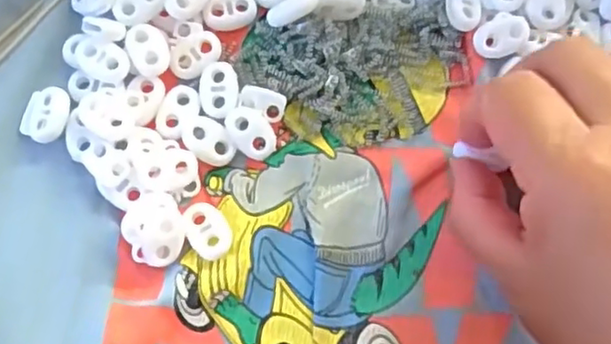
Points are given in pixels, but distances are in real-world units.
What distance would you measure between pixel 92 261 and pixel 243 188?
6.2 centimetres

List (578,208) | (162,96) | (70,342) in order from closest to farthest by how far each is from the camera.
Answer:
(578,208) < (70,342) < (162,96)

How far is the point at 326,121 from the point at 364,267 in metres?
0.058

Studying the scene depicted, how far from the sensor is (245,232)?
237 millimetres

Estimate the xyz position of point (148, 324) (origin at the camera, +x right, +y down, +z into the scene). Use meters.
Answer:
(-0.056, 0.054, 0.225)

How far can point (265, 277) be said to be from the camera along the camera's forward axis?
0.238 m

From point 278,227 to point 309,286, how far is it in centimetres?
2.5

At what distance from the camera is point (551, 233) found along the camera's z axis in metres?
0.188

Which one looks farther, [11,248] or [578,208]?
[11,248]

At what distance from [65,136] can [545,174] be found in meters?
0.168

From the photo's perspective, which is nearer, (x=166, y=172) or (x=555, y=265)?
(x=555, y=265)

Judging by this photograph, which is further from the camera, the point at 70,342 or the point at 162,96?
the point at 162,96

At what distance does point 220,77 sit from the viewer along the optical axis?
0.247 metres

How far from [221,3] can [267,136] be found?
2.33 inches

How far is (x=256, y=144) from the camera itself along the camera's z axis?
0.809 feet

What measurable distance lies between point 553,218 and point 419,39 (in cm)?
10.8

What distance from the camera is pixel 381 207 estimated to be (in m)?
0.250

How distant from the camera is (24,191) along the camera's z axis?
0.769 ft

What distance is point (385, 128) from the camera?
0.846ft

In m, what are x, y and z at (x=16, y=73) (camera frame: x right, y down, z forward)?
(-0.116, -0.039, 0.245)

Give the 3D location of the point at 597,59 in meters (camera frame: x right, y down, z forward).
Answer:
(0.089, -0.035, 0.204)

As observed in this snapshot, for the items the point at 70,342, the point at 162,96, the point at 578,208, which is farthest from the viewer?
the point at 162,96

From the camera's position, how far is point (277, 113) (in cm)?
25.1
